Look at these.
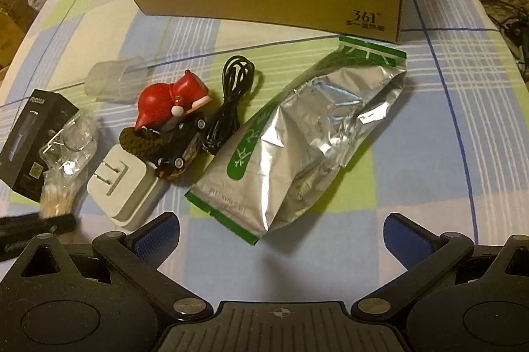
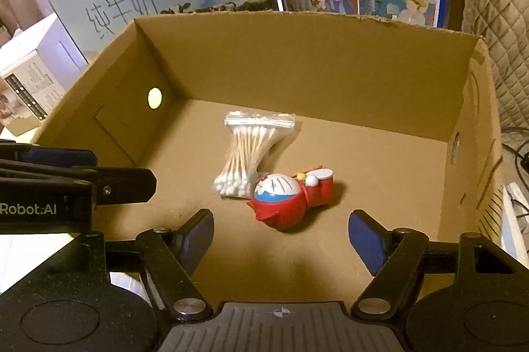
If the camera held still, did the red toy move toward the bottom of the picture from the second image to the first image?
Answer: no
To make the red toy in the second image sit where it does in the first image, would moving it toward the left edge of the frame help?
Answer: yes
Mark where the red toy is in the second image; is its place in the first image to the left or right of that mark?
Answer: left
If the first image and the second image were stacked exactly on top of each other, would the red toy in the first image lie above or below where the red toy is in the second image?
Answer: above
